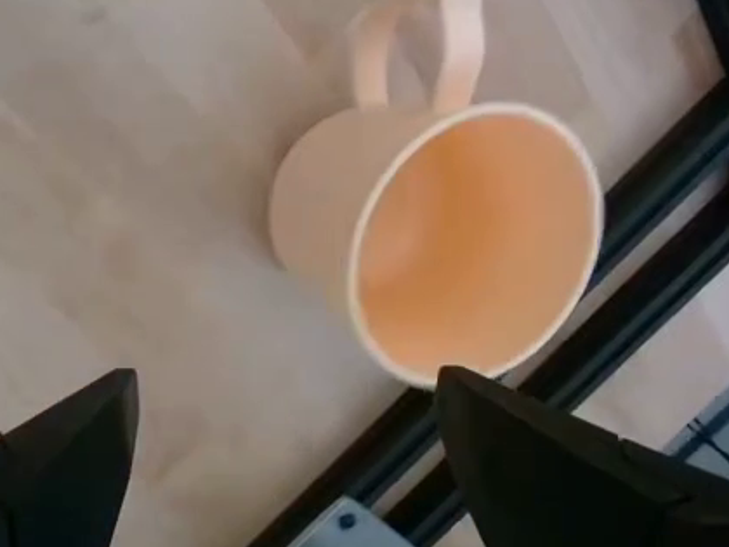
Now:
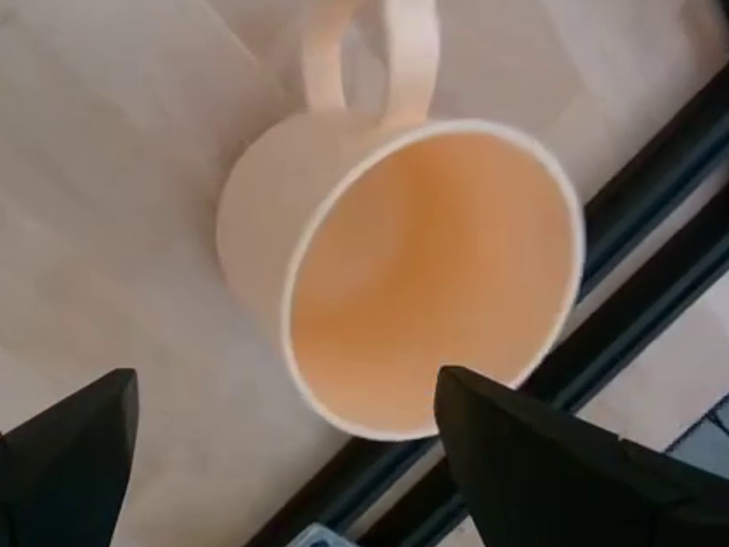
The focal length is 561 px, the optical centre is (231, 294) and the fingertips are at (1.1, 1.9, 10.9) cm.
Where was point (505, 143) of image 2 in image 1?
[540, 125]
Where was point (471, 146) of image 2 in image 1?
[510, 127]
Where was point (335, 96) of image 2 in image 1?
[380, 94]
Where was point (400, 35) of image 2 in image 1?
[452, 31]
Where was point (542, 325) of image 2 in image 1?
[558, 303]
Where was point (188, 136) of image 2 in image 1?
[245, 127]
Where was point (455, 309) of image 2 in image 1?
[483, 287]
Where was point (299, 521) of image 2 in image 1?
[331, 493]
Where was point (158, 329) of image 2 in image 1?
[208, 307]
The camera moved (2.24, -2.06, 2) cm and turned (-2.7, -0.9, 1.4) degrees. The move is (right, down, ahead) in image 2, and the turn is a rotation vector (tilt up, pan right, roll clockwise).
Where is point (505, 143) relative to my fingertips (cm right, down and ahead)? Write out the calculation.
Match in image 1: (540, 125)
Lens distortion: small
With the camera's turn undone = (540, 125) rotated by (2.7, 0.9, -1.4) degrees = (552, 86)
Parallax in y = 86 − 143 = -57 px
Pixels from centre = 86 − 294 = -208 px
Depth = (focal length × move down − pixels from centre × move ahead) / parallax = (561 × (-2.06) − (-208) × 2) / (-57) = (-1155.66 − (-416)) / (-57) = -739.66 / (-57) = 13.0 cm
Right of the camera = (x − centre x) × depth / focal length = (505 − 231) × 13.0 / 561 = 6.3 cm
Down from the camera = (y − centre y) × depth / focal length = (143 − 294) × 13.0 / 561 = -3.5 cm
From the fingertips = (right, down, depth) − fingertips = (6.3, -3.5, 13.0) − (1.1, 1.9, 10.9) = (5.2, -5.4, 2.1) cm
Would the fingertips close on that exact spot? no
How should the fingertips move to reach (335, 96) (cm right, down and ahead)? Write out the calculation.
Match in image 1: (380, 94)
Lens distortion: small
With the camera's turn undone = (380, 94) rotated by (2.7, 0.9, -1.4) degrees = (387, 59)
Parallax in x = 387 − 335 = 52 px
Pixels from centre = 387 − 231 = 156 px
Depth = (focal length × move right − pixels from centre × move ahead) / parallax = (561 × 2.24 − 156 × 2) / 52 = (1256.64 − 312) / 52 = 944.64 / 52 = 18.2 cm
Right of the camera = (x − centre x) × depth / focal length = (335 − 231) × 18.2 / 561 = 3.4 cm
Down from the camera = (y − centre y) × depth / focal length = (96 − 294) × 18.2 / 561 = -6.4 cm
From the fingertips = (right, down, depth) − fingertips = (3.4, -6.4, 18.2) − (1.1, 1.9, 10.9) = (2.3, -8.3, 7.3) cm
Would the fingertips close on that exact spot? no
